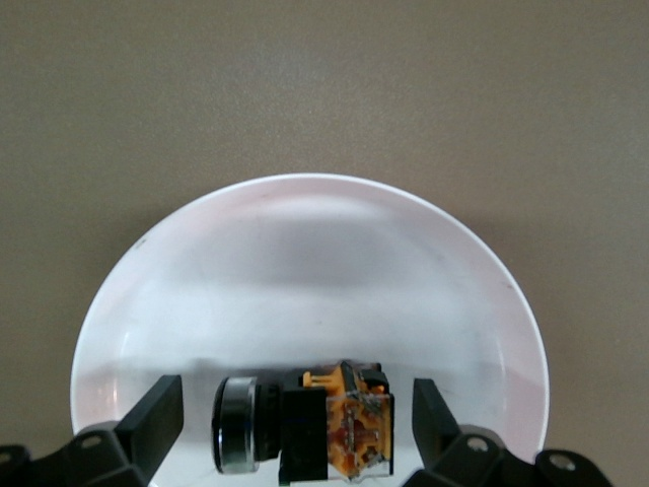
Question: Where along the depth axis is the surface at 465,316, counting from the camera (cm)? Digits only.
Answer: 16.0

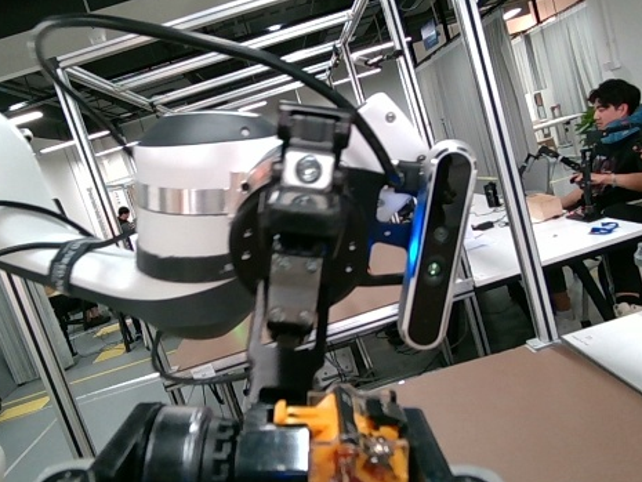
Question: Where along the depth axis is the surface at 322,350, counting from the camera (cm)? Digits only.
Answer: 23.2

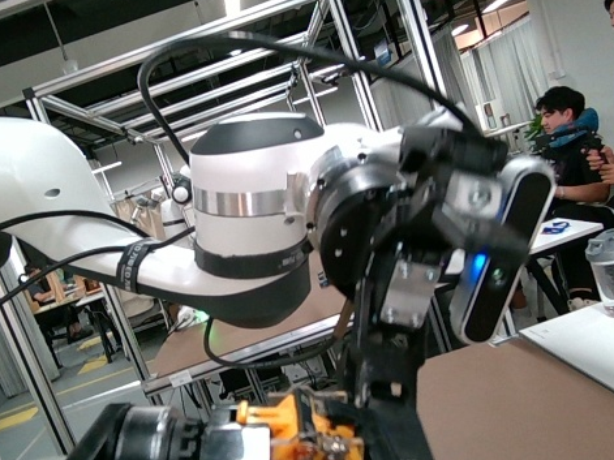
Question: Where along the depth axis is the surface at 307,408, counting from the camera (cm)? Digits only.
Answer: 14.1

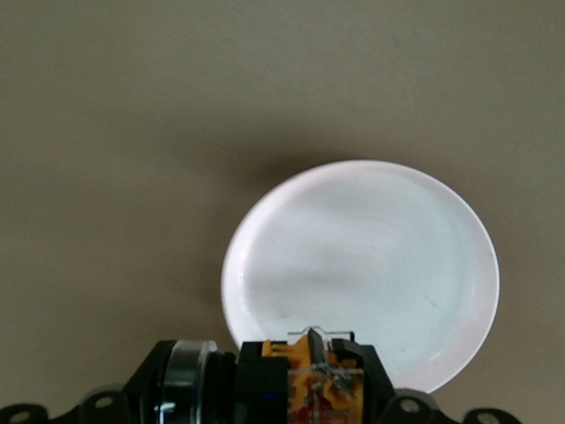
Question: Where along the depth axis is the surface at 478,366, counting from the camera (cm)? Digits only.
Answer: 30.0

